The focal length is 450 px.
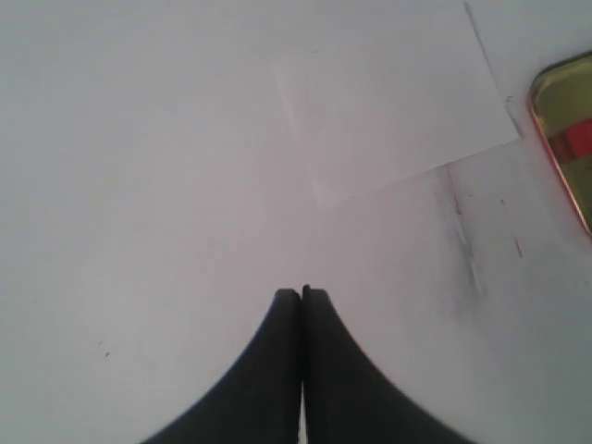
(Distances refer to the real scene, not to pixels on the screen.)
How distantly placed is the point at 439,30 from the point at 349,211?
0.147m

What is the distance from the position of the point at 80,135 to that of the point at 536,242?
31.4 cm

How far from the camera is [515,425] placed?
279mm

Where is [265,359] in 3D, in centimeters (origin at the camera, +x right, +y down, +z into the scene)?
(-0.5, 2.8, 8.2)

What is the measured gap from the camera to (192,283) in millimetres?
296

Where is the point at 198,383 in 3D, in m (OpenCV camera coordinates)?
(-0.060, 0.113, 0.285)

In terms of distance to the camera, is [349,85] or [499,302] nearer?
[499,302]

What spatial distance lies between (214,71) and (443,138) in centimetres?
16.7

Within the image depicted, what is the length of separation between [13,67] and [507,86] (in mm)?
347

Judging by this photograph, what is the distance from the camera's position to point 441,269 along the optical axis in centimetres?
29.7

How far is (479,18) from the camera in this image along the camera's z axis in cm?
32.9

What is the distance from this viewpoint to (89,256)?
0.299m

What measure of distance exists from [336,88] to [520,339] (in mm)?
203

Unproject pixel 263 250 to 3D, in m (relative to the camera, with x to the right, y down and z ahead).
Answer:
(-0.021, 0.032, 0.300)

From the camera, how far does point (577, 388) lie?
28.2 cm

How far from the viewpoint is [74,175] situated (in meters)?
0.310

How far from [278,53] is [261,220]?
12.1 cm

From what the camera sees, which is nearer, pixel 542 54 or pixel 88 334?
pixel 88 334

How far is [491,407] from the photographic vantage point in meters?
0.281

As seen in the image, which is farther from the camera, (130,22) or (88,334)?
(130,22)

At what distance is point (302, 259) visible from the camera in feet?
0.980
